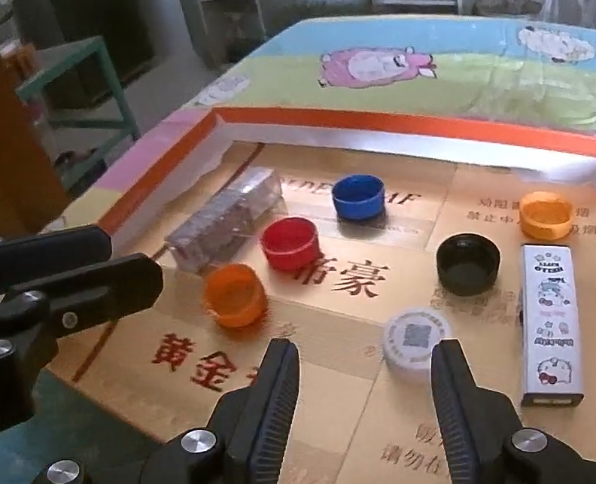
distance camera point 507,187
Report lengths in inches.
10.0 in.
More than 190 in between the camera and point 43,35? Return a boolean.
False
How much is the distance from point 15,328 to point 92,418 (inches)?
5.0 in.
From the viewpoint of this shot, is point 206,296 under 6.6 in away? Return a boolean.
False
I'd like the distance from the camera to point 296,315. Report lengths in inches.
8.6 in.
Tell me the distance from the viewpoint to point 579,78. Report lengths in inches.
13.5 in.
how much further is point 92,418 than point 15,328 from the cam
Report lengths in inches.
4.0 in.
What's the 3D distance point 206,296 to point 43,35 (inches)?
101.6 in.
